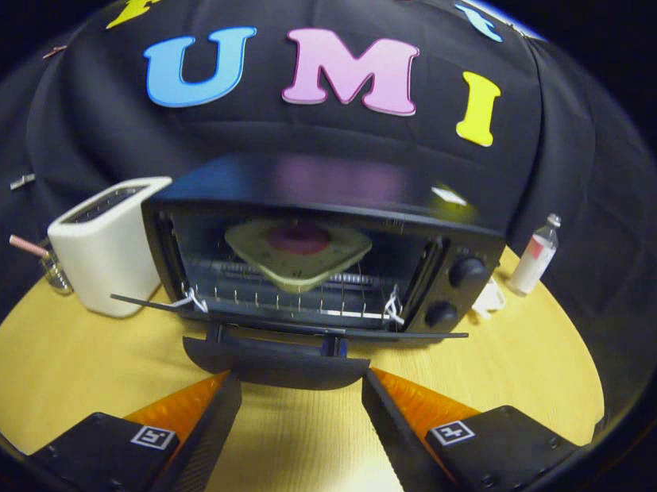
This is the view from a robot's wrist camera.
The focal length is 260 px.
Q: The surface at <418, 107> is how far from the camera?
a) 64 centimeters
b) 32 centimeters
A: a
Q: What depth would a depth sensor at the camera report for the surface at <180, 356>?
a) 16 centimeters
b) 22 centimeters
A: b
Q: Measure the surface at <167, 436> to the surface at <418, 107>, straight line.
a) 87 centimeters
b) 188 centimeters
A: a
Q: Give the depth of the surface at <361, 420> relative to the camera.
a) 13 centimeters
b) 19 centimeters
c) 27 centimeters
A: b
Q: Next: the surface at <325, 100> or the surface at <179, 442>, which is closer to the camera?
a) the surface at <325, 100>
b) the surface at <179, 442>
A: b
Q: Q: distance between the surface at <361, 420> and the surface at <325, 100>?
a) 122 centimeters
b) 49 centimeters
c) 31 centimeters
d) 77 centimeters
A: d
